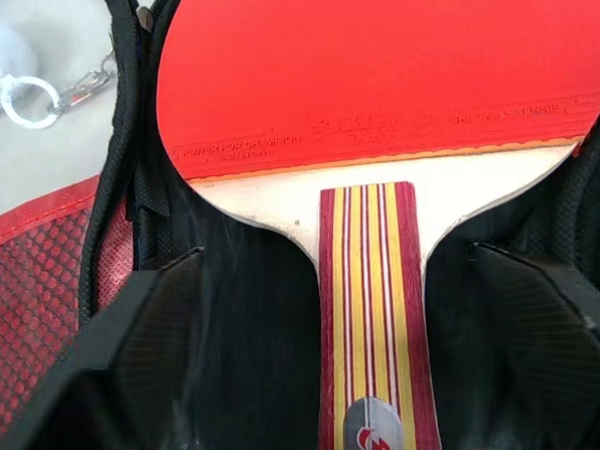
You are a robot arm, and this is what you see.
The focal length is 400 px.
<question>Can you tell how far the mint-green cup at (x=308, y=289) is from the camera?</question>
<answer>No mint-green cup in this image.</answer>
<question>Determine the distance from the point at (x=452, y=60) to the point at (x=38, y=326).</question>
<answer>About 0.152m.</answer>
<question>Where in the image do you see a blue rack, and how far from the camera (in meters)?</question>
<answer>Not visible.</answer>
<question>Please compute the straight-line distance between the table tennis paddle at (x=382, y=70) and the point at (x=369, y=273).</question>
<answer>About 0.062m.</answer>
